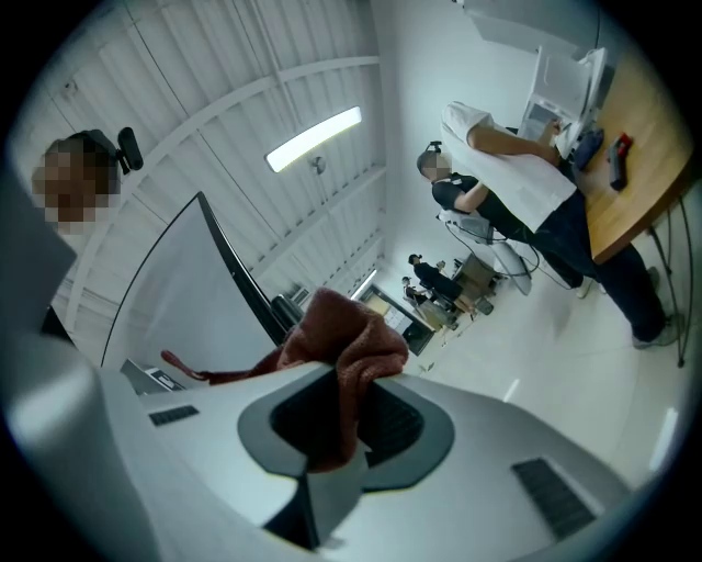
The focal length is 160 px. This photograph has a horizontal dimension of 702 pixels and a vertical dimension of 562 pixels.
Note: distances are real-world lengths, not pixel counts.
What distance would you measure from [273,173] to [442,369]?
354.0cm

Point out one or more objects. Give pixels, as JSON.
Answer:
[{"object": "cloth", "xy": [341, 351]}]

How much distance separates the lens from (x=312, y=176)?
1.899 meters

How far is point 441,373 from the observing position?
84.50 inches

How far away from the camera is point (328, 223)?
8.810ft

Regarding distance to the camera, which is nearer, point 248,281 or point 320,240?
point 248,281

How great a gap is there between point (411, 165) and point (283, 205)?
194.6 cm

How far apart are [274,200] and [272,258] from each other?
0.751 m

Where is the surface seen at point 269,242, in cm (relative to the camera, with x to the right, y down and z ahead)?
(-105.4, -48.8, 204.5)

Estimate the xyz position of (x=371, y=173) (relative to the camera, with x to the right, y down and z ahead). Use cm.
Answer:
(37.5, -174.3, 246.7)

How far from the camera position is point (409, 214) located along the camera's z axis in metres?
2.980

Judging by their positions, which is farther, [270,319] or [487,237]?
[487,237]

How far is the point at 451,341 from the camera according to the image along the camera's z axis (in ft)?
8.973

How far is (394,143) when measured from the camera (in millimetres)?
1984

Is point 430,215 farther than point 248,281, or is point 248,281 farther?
point 430,215

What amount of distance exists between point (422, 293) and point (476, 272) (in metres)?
1.437

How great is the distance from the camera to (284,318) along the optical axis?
154 millimetres

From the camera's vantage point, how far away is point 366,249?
3980 millimetres
